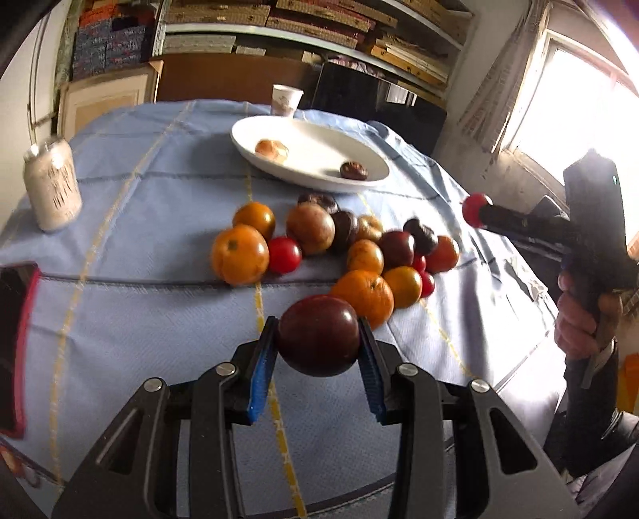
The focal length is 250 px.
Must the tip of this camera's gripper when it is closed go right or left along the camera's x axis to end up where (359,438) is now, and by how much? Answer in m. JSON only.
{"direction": "right", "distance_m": 0.026}

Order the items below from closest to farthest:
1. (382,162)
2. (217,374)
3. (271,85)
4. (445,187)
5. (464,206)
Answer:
(217,374) < (464,206) < (382,162) < (445,187) < (271,85)

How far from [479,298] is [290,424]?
0.821 feet

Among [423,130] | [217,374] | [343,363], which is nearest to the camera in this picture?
[217,374]

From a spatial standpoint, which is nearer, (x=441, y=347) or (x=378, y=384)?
(x=378, y=384)

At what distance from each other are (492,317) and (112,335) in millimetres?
370

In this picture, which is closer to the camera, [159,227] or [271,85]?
[159,227]

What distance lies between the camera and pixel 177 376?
0.120 m

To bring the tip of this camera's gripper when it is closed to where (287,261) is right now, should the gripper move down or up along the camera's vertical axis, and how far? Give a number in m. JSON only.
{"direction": "up", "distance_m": 0.036}

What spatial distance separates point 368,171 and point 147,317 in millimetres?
374

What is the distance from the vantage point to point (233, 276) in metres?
0.164

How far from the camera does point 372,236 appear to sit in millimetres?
233

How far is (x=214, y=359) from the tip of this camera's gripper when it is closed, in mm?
69

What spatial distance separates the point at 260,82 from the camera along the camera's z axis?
1022 mm

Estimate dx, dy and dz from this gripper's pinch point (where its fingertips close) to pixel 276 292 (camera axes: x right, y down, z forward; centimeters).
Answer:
(-3.0, -1.2, 5.6)

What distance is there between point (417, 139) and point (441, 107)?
14.38 inches

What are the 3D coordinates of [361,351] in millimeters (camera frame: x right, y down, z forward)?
(19, 38, 99)

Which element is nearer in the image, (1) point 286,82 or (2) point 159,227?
(2) point 159,227

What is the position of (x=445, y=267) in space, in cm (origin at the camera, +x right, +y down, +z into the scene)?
(14.5, 0.4, 24.9)

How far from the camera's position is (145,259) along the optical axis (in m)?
0.168

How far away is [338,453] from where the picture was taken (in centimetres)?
10.9

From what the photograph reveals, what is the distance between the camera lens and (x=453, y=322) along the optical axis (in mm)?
212

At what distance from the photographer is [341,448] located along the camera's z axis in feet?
0.368

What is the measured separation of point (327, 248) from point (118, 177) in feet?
0.914

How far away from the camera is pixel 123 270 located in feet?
0.505

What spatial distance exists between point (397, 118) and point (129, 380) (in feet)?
5.448

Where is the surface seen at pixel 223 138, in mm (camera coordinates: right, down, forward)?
(-157, -213, 359)
